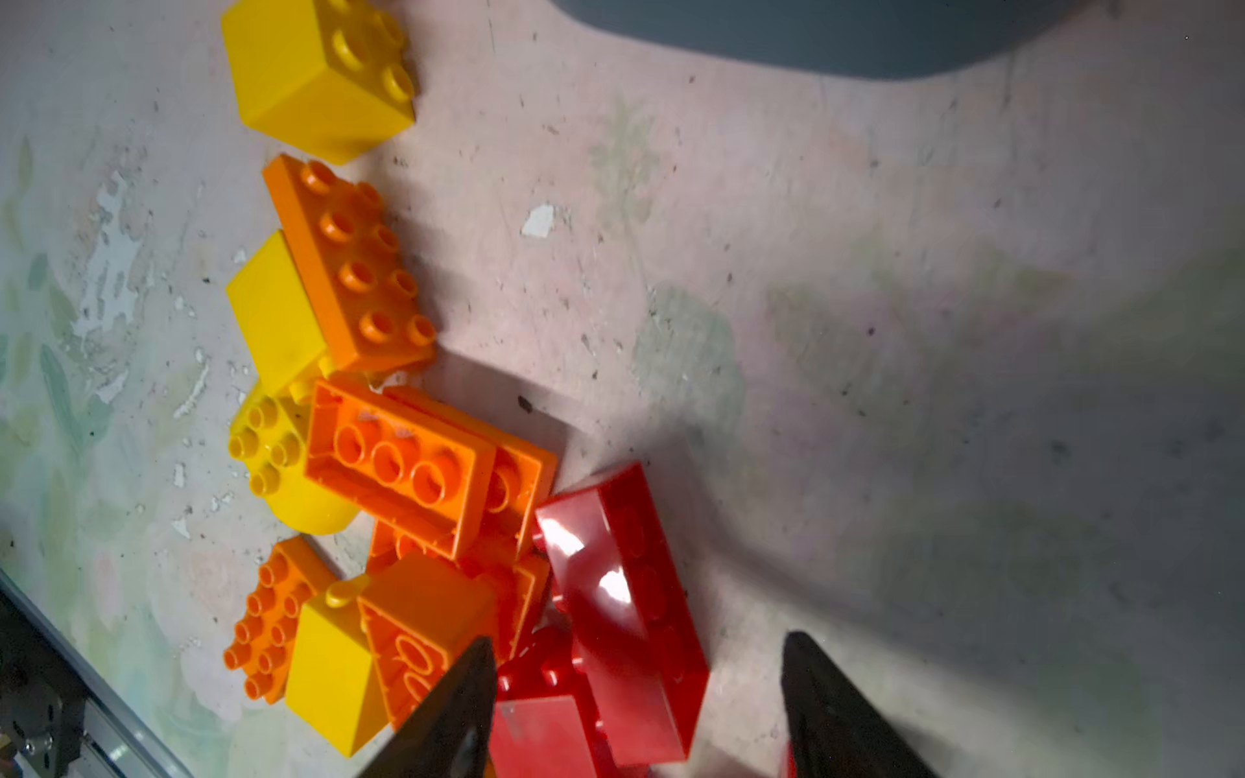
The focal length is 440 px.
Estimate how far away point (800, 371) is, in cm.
11.6
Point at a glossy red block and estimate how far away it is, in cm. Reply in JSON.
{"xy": [603, 539], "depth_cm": 10.5}
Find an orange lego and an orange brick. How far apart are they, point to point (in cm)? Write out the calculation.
Orange lego: pixel (360, 287), depth ≈ 13.4 cm
Orange brick: pixel (408, 465), depth ≈ 13.5 cm
Gap across the image ≈ 5.3 cm
Depth gap = 13.5 − 13.4 = 0.1 cm
Total distance = √(gap across the image² + depth gap²) = √(5.3² + 0.1²) = 5.3 cm
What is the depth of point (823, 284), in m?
0.112
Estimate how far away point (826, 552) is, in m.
0.117
